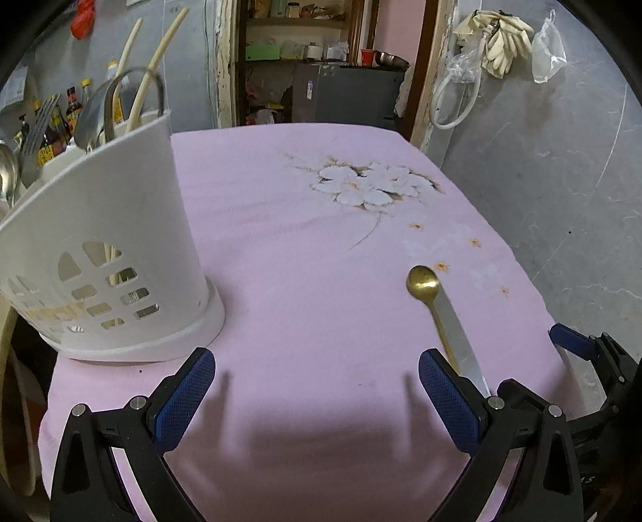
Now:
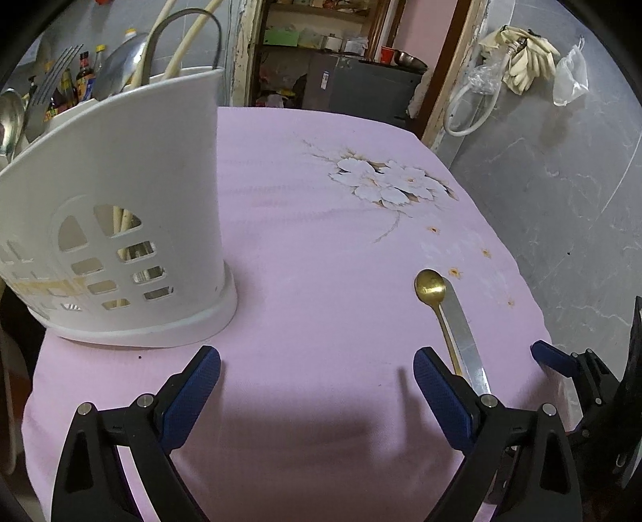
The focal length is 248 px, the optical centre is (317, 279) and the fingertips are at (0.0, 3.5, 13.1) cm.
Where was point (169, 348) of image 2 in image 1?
[165, 362]
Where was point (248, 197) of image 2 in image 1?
[232, 216]
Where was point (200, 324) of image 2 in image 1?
[189, 337]
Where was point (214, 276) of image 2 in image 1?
[196, 292]
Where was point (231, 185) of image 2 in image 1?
[216, 206]
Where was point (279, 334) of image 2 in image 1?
[264, 340]
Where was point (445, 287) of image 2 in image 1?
[438, 282]
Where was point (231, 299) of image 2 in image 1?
[218, 312]
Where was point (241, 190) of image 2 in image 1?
[225, 210]
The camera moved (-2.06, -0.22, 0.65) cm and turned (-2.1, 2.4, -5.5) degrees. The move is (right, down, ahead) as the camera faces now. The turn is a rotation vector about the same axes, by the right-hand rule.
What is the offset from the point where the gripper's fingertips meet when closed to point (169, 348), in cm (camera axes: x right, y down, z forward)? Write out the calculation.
Match in image 1: (165, 362)
Lens distortion: too large to triangulate
Estimated depth ≈ 12.0 cm
Right of the camera ≈ -8.5 cm
Down from the camera ≈ 4.0 cm
Offset = (right, down, depth) - fingertips = (-8.5, 4.0, 12.0) - (0.0, 3.5, 13.1) = (-8.5, 0.5, -1.1) cm
Between the fingers? no
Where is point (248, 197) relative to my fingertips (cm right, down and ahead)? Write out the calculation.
Match in image 1: (232, 216)
Lens distortion: small
With the camera's turn undone = (232, 216) rotated by (2.1, -2.4, 5.5) degrees = (226, 197)
Shift in x = 226 - 248 = -22 px
Pixels from centre = 226 - 317 = -91 px
Depth = (focal length × move right - pixels from centre × move ahead) / shift = (248 × (-2.06) - (-91) × 0.65) / (-22) = (-510.88 - (-59.15)) / (-22) = -451.73 / (-22) = 20.5 cm
Right of the camera ≈ -6.1 cm
Down from the camera ≈ -7.3 cm
Offset = (right, down, depth) - fingertips = (-6.1, -7.3, 20.5) - (0.0, 3.5, 13.1) = (-6.1, -10.8, 7.4) cm
Between the fingers? no
